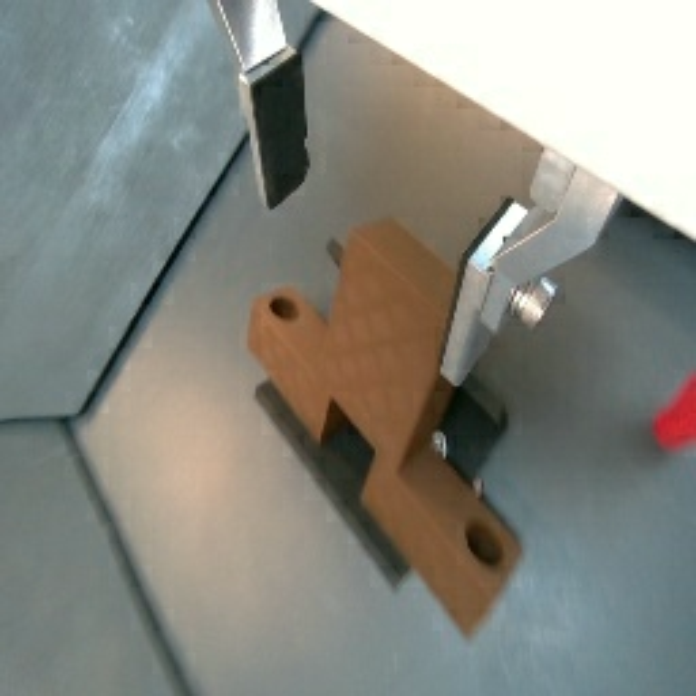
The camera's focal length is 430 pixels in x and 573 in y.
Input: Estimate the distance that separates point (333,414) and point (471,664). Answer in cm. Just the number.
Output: 12.4
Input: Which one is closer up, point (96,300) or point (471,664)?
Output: point (471,664)
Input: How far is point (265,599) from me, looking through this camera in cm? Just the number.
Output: 27.3
